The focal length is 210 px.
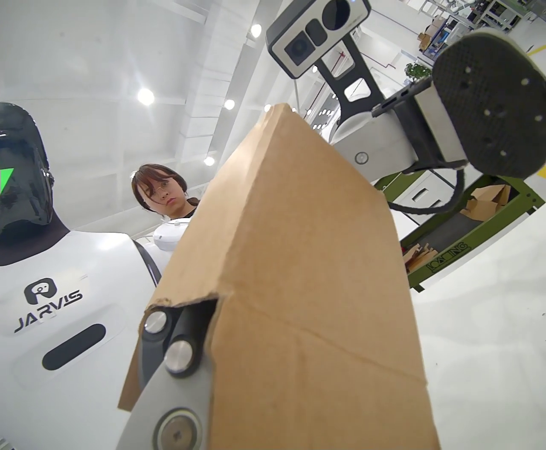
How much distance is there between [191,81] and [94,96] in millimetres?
1569

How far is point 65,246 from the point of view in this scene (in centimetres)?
29.9

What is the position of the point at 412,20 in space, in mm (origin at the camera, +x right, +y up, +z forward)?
(2745, 3688, 3366)

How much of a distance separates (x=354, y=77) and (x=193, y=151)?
4747 millimetres

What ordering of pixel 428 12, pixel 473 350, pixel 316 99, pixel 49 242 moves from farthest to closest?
pixel 316 99, pixel 428 12, pixel 49 242, pixel 473 350

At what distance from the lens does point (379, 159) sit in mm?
127

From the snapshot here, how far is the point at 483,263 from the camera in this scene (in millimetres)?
356

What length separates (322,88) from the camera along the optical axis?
18.222 ft

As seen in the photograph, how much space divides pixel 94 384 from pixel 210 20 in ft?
14.70

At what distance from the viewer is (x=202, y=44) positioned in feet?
10.81

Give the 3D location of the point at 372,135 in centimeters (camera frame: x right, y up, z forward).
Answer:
(6.6, 5.1, 12.3)

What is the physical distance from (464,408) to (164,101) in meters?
4.55

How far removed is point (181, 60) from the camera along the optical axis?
10.900 ft

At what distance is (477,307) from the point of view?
0.31 metres

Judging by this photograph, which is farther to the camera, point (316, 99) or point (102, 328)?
point (316, 99)

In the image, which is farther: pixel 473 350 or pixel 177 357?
pixel 473 350

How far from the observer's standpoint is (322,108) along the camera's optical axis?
5.69 m

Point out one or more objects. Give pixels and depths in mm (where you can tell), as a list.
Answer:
- carton (298,276)
- green rack (469,237): 593 mm
